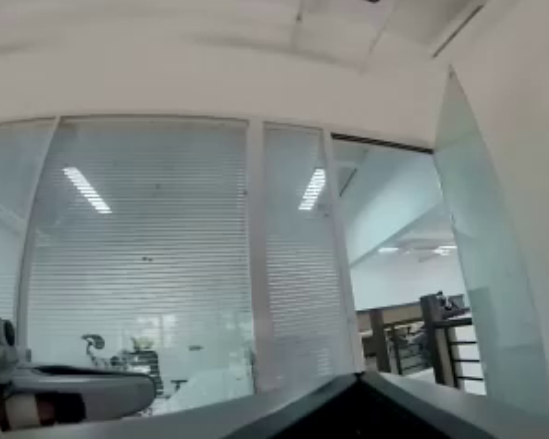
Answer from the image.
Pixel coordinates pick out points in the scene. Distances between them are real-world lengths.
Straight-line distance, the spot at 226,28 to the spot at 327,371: 2.2 m.
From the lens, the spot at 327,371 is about 1.1 m away.
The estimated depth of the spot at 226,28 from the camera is 1.8 m.
